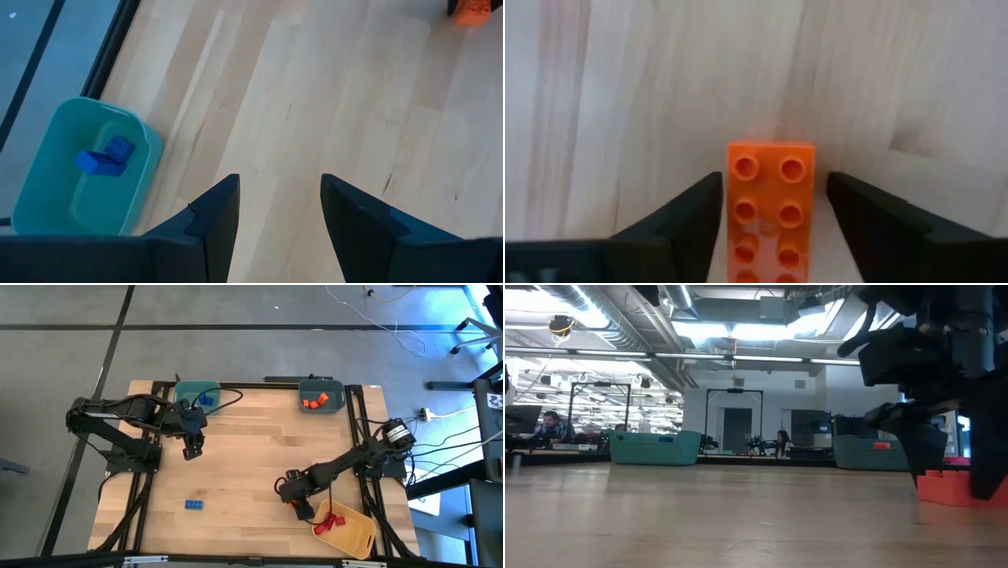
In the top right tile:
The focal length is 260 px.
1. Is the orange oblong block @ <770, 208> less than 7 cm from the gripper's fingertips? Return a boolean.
True
